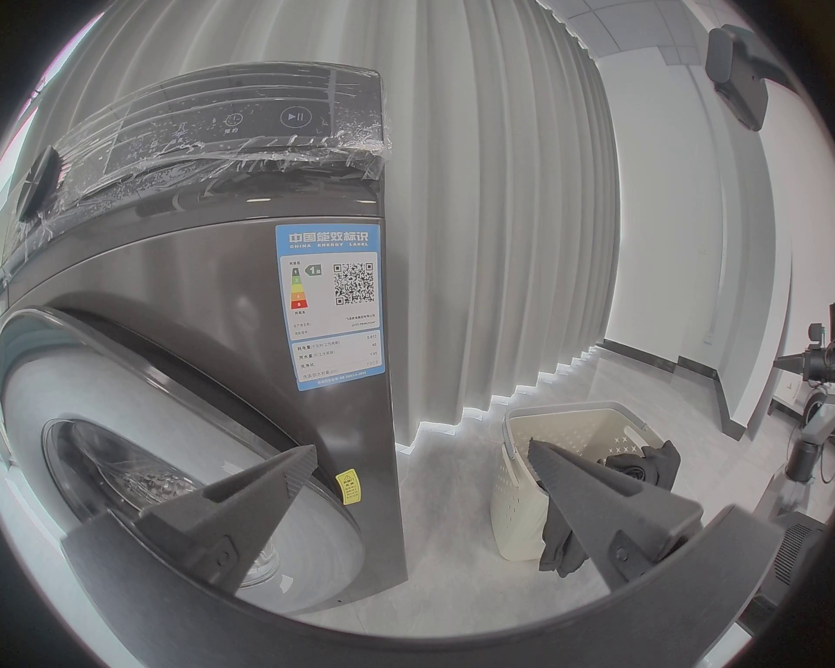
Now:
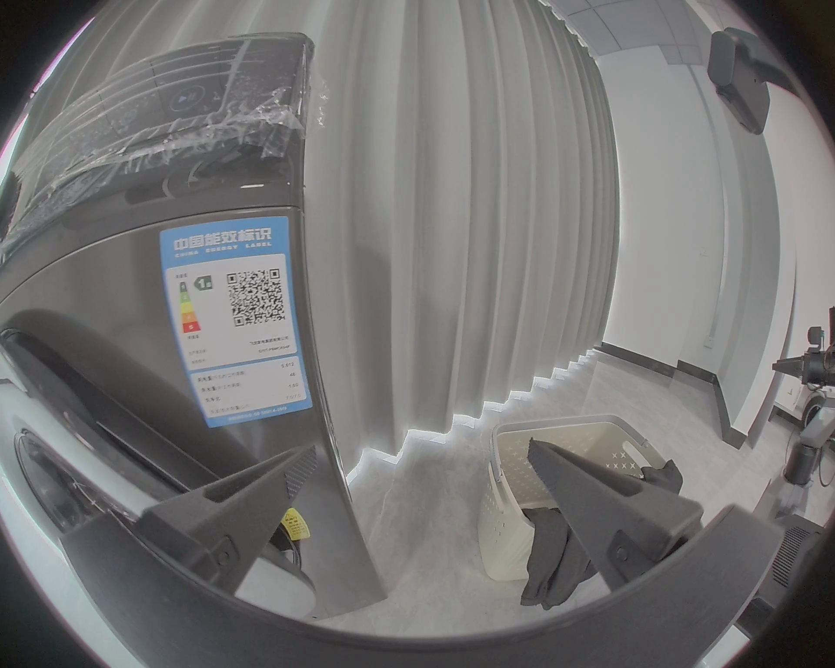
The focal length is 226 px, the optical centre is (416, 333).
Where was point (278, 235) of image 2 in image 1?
[373, 238]
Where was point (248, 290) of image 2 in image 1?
[349, 277]
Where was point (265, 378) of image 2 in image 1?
[354, 347]
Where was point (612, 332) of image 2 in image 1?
[613, 329]
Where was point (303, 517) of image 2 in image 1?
[359, 478]
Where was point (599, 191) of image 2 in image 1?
[599, 192]
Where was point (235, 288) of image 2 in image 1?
[339, 275]
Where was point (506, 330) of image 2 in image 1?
[512, 326]
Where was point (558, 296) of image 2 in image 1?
[561, 294]
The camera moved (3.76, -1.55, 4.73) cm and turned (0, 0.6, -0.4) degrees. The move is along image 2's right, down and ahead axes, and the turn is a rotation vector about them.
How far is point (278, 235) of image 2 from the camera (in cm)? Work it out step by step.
Same point in image 1: (373, 238)
Lens distortion: too large to triangulate
Depth ≈ 9.5 cm
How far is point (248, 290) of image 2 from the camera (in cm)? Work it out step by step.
Same point in image 1: (349, 277)
Lens distortion: too large to triangulate
Depth ≈ 9.5 cm
